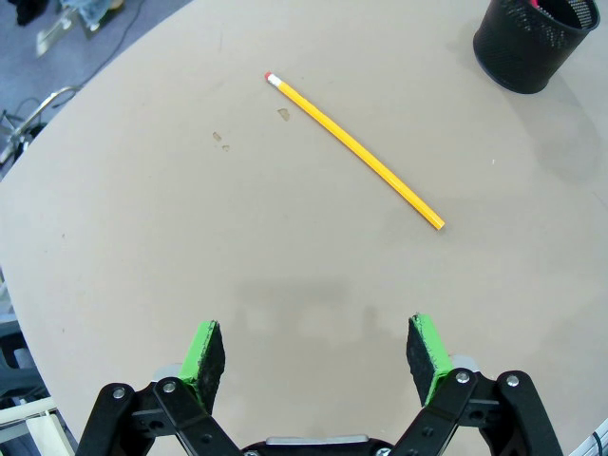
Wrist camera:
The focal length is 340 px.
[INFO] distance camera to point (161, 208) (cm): 26.9
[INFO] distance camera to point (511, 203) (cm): 22.8
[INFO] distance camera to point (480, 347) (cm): 21.9
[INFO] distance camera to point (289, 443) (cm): 7.6
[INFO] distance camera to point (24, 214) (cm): 29.7
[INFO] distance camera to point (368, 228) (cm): 24.3
